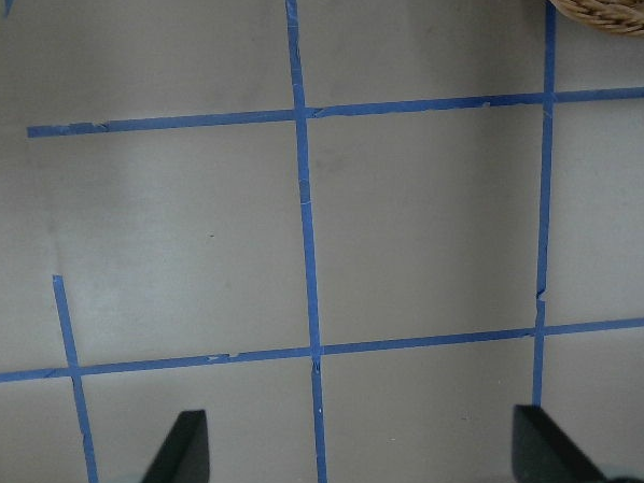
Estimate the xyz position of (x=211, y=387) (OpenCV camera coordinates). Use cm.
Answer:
(-11.5, 15.2, 51.9)

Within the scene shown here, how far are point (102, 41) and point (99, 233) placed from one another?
0.570ft

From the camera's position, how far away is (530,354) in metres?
0.537

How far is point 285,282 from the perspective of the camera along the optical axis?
0.498 meters

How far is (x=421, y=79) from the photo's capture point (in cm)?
46.1

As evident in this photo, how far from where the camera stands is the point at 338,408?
0.535m

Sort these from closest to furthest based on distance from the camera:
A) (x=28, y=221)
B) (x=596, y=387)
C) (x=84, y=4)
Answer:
(x=84, y=4)
(x=28, y=221)
(x=596, y=387)

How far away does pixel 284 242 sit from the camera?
48.8cm

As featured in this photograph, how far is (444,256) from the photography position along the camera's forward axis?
503mm

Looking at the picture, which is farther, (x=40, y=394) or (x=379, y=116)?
(x=40, y=394)

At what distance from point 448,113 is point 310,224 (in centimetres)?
16.7

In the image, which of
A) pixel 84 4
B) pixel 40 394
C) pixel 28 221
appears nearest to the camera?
pixel 84 4

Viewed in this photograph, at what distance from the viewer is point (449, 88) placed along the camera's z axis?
0.465 meters

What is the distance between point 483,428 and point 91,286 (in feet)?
1.445

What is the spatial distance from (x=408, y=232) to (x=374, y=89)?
141 millimetres

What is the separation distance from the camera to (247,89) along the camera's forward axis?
453 millimetres

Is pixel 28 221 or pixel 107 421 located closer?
pixel 28 221

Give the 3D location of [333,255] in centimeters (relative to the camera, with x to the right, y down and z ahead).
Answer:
(1.1, 1.4, 49.5)

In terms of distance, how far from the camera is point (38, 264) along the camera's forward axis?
476 mm

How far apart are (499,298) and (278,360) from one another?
23.8 cm

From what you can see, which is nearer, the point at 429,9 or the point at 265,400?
the point at 429,9

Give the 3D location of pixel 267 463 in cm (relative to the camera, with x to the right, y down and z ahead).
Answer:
(-5.9, 24.2, 54.5)

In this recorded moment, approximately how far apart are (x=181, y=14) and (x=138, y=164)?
0.138 meters
